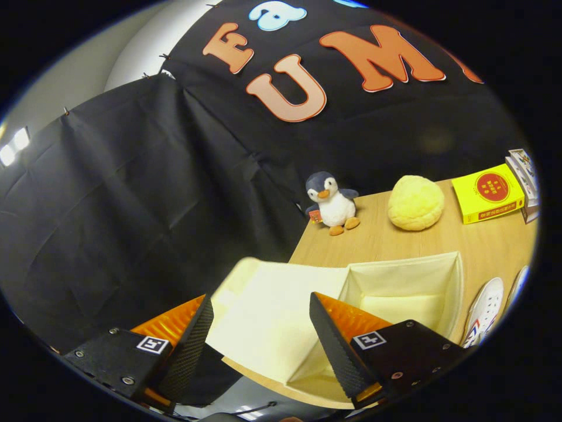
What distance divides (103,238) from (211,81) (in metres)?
0.954

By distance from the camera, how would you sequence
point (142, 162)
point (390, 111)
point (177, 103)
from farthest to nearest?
point (177, 103) → point (142, 162) → point (390, 111)

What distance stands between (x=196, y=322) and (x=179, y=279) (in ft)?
2.516

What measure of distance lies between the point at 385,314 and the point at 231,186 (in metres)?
0.858

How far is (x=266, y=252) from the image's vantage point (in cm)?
102.2

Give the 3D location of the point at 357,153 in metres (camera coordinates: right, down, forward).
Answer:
(0.308, -0.262, 0.693)

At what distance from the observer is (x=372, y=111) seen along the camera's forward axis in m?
0.531

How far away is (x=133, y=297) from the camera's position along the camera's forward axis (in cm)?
54.4

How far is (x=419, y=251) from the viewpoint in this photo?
386 millimetres

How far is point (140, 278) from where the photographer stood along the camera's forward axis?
0.584 metres

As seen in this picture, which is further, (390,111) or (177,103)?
(177,103)

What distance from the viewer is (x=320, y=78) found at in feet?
1.703

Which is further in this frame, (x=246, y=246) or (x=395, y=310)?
(x=246, y=246)

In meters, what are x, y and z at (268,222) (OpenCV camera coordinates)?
(-0.065, 0.068, 1.000)

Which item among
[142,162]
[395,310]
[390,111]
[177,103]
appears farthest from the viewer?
[177,103]

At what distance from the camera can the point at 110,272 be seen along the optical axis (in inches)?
19.71

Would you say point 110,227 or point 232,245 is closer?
point 110,227

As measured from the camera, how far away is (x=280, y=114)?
0.719 meters

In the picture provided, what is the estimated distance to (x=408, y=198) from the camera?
41.5cm

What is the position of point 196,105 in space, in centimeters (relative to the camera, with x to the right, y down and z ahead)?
(-41.8, -63.9, 79.0)

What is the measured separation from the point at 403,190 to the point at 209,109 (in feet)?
3.177

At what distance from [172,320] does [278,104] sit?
0.835 metres

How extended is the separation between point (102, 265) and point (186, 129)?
2.635 ft
